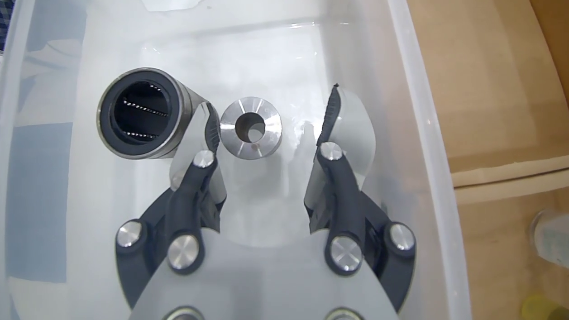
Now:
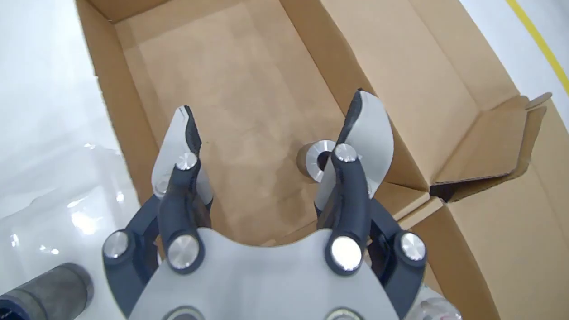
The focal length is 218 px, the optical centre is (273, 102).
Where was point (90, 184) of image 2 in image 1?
[249, 25]
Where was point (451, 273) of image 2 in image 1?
out of view
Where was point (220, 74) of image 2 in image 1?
out of view
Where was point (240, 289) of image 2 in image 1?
on the gripper
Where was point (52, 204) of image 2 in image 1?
[199, 33]
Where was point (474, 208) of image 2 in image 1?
out of view
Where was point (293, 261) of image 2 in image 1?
on the gripper
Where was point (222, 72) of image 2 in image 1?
out of view
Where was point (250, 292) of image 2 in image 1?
on the gripper
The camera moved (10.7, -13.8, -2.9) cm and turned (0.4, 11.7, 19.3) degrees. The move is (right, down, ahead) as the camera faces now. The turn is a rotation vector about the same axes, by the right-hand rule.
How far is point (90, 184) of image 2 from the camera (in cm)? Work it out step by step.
Same point in image 1: (249, 25)
Lens distortion: too large to triangulate
Depth ≈ 21.9 cm
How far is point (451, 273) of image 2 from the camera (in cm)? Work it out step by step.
Same point in image 1: out of view, so can't triangulate
Depth ≈ 19.1 cm
